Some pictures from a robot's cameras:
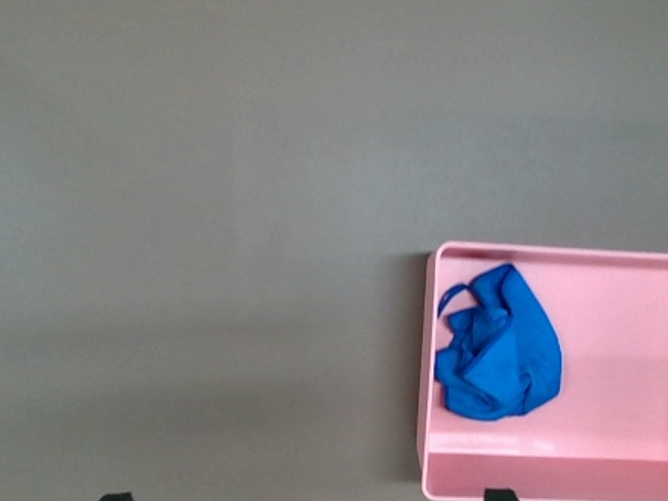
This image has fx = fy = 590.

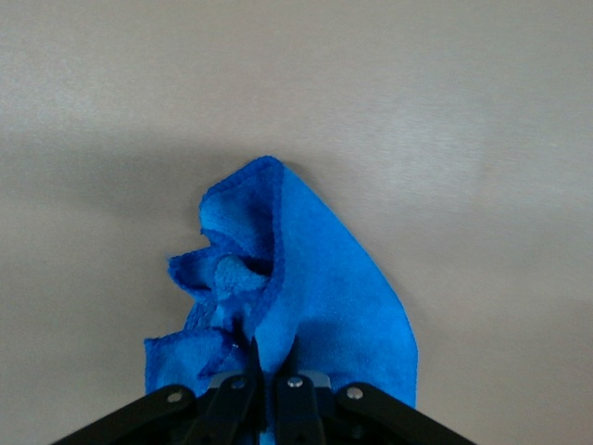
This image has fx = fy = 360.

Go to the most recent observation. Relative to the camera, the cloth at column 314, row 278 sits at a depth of 15 centimeters.
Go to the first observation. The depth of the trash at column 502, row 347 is 58 centimeters.
